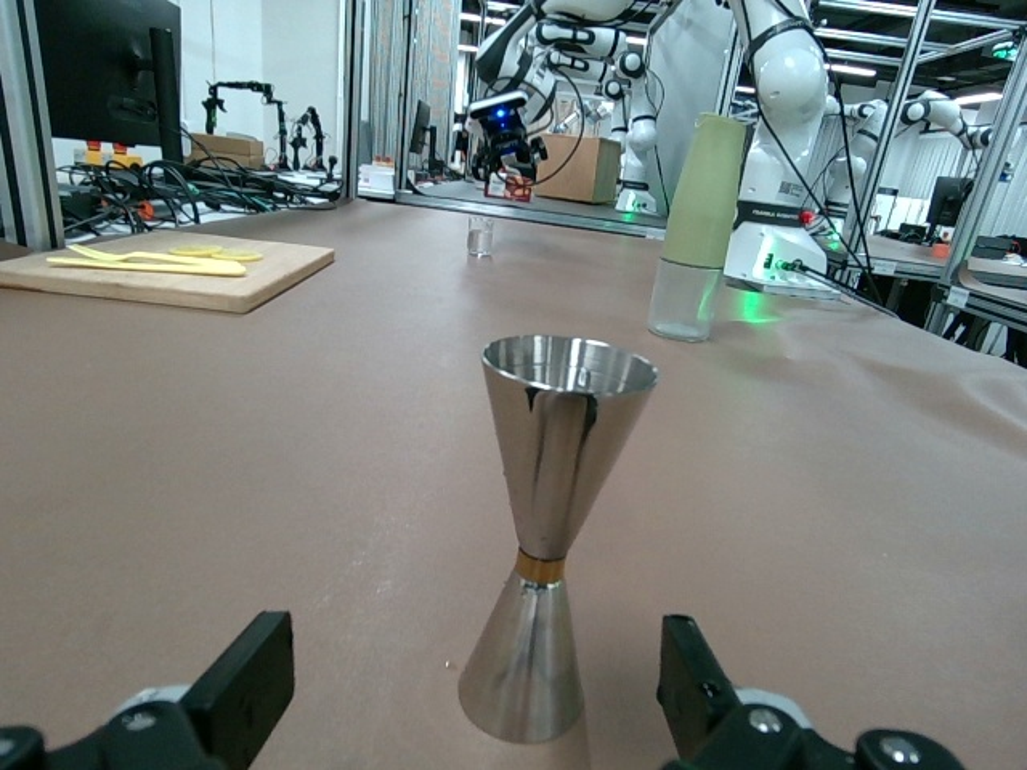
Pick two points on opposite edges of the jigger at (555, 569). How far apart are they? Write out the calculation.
True size ≈ 12.3 cm
Edges: (543, 740), (572, 339)
Size in the image = √((572 - 543)² + (740 - 339)²) = 402 px
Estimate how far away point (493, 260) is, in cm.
106.8
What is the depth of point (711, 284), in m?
0.681
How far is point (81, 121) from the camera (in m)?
1.135
